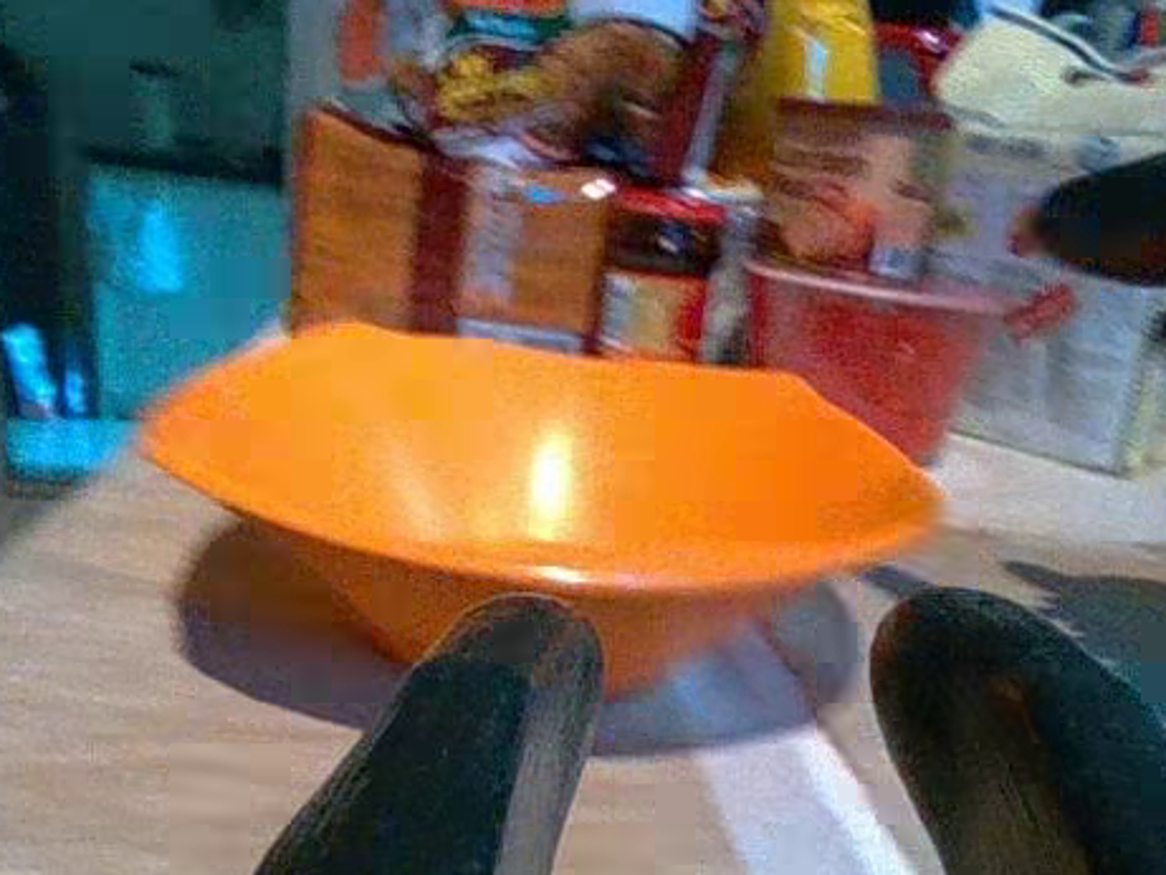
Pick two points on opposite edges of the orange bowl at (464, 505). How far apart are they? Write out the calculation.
Physical size: about 13.1 cm
Edge pixels: (169, 471), (885, 554)
Apparent size = sqrt((885 - 169)^2 + (554 - 471)^2) = 721 px
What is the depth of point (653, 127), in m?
0.465
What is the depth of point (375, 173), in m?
0.462
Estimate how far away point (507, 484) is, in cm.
29.5
